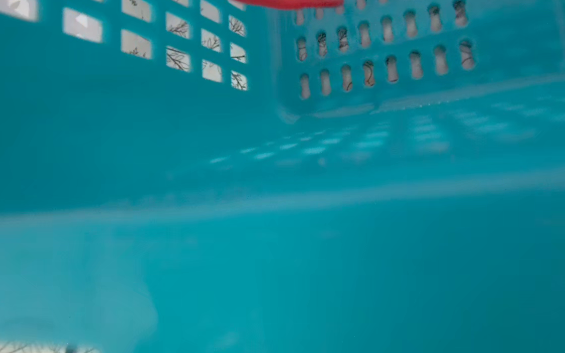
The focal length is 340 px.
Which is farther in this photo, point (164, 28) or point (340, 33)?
point (340, 33)

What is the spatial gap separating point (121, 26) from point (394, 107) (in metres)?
0.09

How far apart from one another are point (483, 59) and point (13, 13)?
0.437 feet

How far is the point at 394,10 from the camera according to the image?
0.12 metres

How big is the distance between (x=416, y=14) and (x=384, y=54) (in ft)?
0.06

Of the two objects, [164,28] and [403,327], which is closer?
[403,327]

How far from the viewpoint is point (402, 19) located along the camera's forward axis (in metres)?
0.12

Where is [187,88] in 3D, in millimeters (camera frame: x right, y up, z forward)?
(-29, 26, 108)

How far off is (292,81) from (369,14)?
0.132ft

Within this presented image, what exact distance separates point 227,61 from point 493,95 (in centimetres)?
9.7

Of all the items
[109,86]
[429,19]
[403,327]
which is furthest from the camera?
[429,19]

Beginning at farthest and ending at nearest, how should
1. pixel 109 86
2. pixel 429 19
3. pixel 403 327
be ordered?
pixel 429 19 → pixel 109 86 → pixel 403 327

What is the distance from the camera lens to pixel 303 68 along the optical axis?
0.14m

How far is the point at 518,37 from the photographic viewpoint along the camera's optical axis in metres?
0.11

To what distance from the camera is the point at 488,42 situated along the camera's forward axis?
0.11m

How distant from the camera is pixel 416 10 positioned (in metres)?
0.12

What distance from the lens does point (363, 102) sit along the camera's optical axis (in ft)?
0.42

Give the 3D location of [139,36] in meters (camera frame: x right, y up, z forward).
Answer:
(-0.039, 0.037, 0.096)

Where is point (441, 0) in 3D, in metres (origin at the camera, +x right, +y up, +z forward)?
(0.060, 0.062, 0.116)

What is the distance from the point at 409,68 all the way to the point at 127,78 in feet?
0.31

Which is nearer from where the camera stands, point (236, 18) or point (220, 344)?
point (220, 344)

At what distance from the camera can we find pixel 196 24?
113 mm

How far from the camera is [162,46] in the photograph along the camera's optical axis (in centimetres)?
10.2
